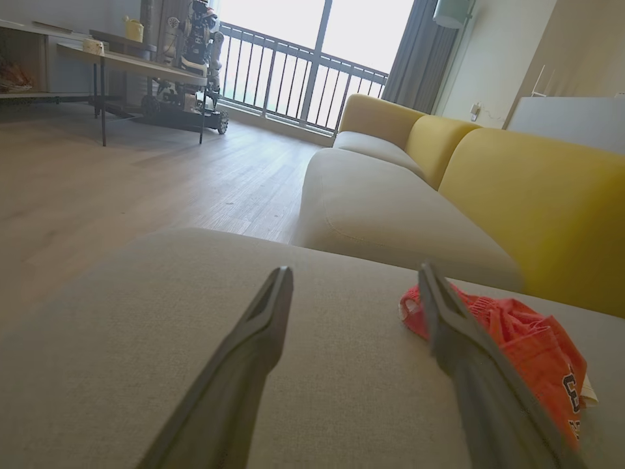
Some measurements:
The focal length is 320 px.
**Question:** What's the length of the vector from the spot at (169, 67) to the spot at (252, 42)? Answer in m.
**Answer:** It's about 1.64 metres.

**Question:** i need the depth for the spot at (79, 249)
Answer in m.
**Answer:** Its depth is about 1.03 metres.

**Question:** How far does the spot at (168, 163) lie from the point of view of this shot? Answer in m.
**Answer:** Estimated at 1.92 metres.

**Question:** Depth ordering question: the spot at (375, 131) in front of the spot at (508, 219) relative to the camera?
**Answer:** no

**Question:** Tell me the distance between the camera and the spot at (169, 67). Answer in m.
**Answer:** About 2.48 metres from the camera.

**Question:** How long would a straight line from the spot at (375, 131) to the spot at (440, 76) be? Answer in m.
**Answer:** Around 1.25 metres, point to point.

